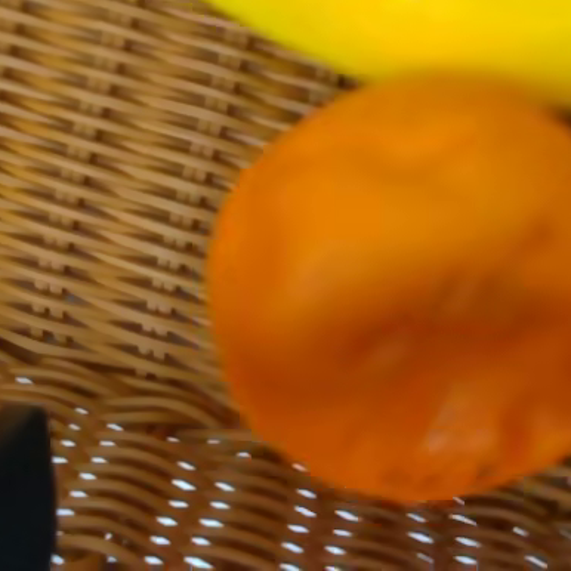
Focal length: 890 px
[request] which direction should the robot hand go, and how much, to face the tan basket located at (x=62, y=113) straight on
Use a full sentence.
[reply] Before approaching the tan basket located at (x=62, y=113), the arm must first move 0.067 m left and 0.017 m up.
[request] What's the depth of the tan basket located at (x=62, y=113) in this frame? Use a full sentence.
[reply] From the look of it, the tan basket located at (x=62, y=113) is 0.211 m from the camera.
